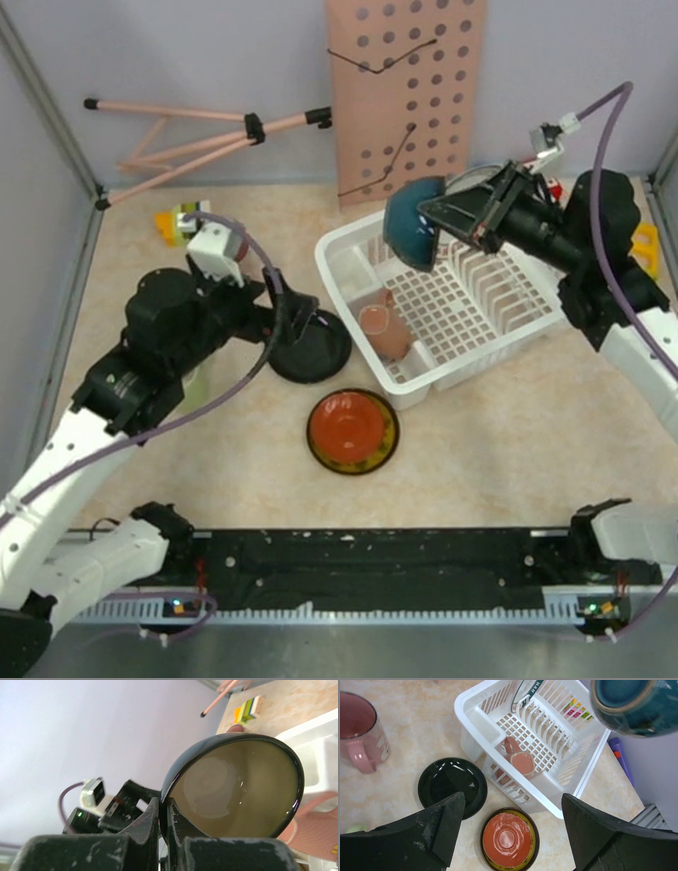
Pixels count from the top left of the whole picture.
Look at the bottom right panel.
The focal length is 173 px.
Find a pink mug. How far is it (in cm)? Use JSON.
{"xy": [360, 735], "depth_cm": 25.7}
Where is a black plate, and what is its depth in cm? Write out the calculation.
Location: (451, 785)
Edges: (420, 776), (486, 797)
Size in pixels = sqrt((486 - 420)^2 + (797 - 776)^2) = 69 px
True size: about 15.1 cm
Distance = focal length * true size / size in pixels = 173 * 15.1 / 69 = 37.9 cm
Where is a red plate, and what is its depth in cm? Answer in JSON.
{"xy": [509, 839], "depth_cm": 39.7}
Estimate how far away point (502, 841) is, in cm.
38.9
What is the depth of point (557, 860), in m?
0.448
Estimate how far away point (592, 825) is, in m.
0.092
